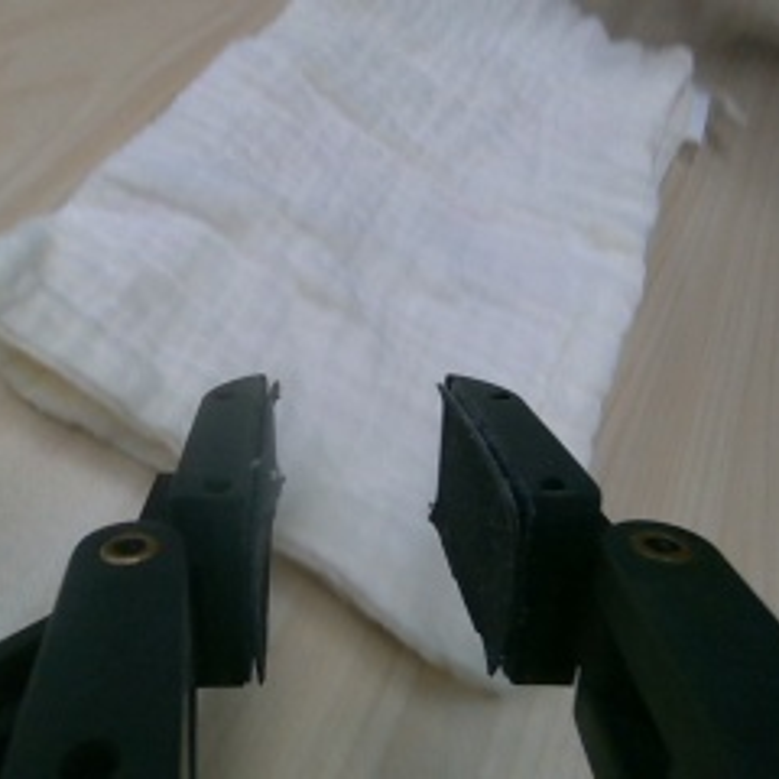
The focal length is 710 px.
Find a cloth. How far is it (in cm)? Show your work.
Pixel: (361, 232)
Endpoints: (126, 146), (608, 380)
Span in pixels = √((608 - 126)² + (380 - 146)²) = 536 px
Real span ≈ 14.9 cm
Distance from the camera = focal length × real span / span in pixels = 710 × 14.9 / 536 = 19.7 cm
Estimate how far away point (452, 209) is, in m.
0.22
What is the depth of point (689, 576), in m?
0.07
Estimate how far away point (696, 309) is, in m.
0.23
